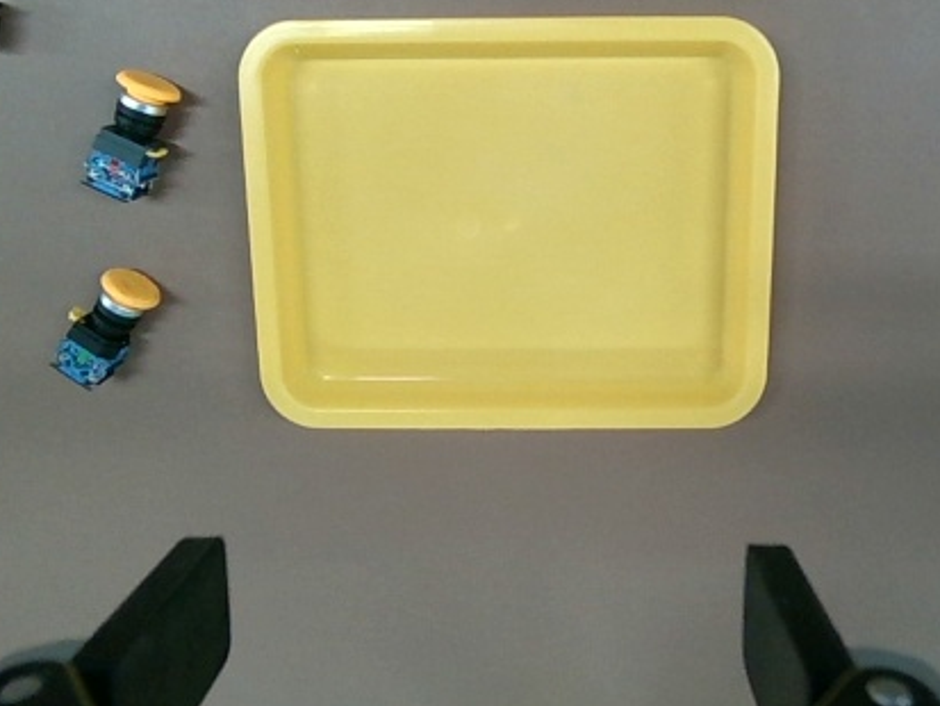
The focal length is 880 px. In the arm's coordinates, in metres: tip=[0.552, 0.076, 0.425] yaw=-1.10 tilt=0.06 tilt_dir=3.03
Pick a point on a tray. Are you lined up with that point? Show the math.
Tray: pixel (510, 215)
Where the gripper would land: (551, 226)
Offset right in the picture: about -0.028 m
Offset up in the picture: about 0.007 m
Picture right, in the arm's axes = (cos(yaw), sin(yaw)) = (cos(-1.10), sin(-1.10)) = (0.454, -0.891)
Picture up, in the arm's axes = (-sin(yaw), cos(yaw)) = (0.891, 0.454)
Move = offset right * picture right + offset up * picture up = -0.028 * (0.454, -0.891) + 0.007 * (0.891, 0.454) = (-0.006, 0.028) m
Target = tip + move = (0.552, 0.076) + (-0.006, 0.028) = (0.546, 0.104) m
Length of the move = sqrt((-0.006)^2 + 0.028^2) = 0.029 m
Lined up (within 0.02 m)? 0.029 >= 0.02, so no
